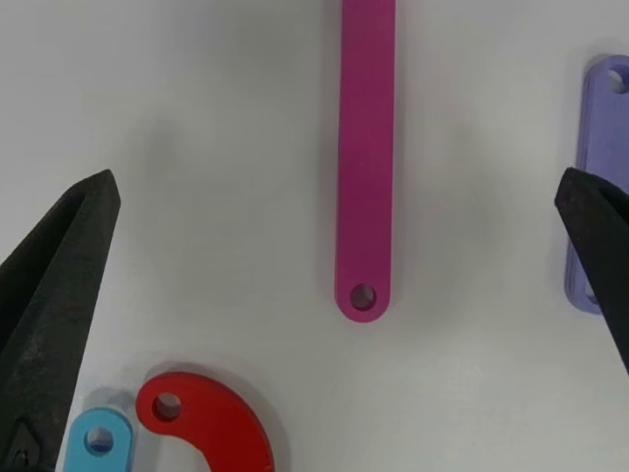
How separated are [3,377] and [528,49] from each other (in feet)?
0.631

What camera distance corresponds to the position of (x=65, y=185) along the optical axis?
0.640 ft

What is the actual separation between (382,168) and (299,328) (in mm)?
62

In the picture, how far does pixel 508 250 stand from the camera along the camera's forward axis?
19.8cm

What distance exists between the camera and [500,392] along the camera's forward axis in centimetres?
19.8

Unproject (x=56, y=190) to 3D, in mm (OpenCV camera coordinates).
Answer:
(-91, -16, 195)

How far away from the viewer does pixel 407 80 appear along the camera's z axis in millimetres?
198

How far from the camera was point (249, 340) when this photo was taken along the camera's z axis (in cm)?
19.6

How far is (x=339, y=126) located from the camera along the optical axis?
0.188 metres

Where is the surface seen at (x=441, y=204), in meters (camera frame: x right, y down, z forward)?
(0.044, -0.011, 0.198)

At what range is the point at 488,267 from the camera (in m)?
0.198

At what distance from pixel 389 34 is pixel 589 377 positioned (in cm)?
13.6

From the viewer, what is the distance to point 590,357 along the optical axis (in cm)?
19.9

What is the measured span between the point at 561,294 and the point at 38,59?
0.664 feet

